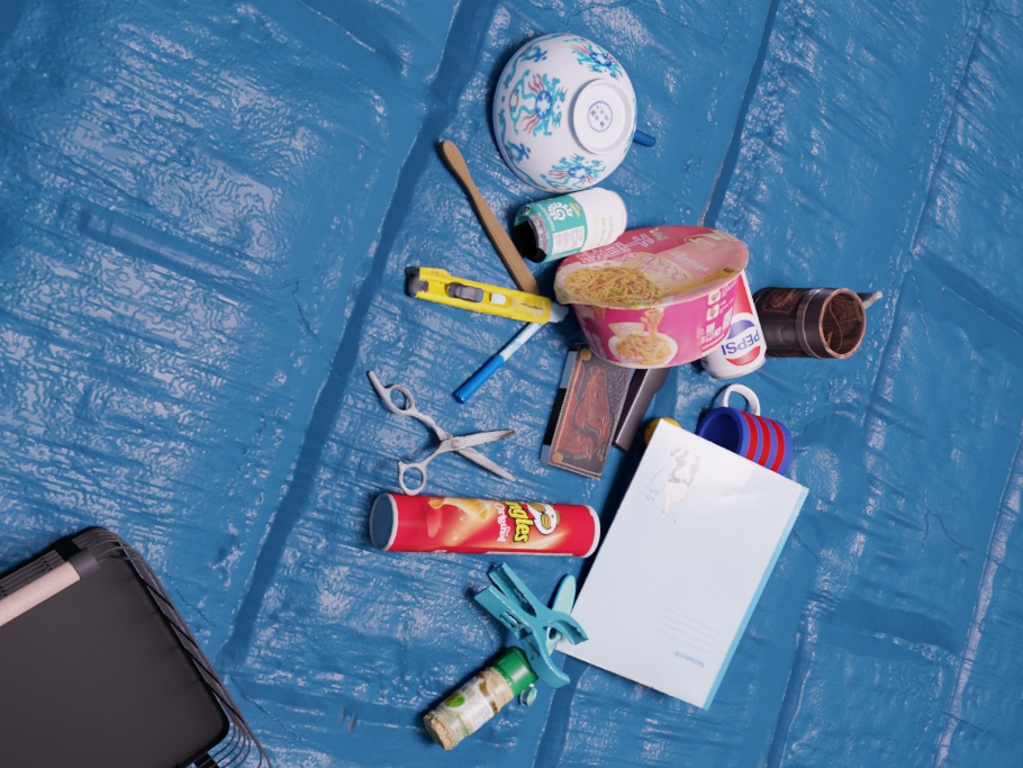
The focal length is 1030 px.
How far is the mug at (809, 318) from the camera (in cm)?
113.0
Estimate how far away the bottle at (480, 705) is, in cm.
95.7
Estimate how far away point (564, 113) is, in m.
0.898
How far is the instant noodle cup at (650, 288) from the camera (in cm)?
96.9
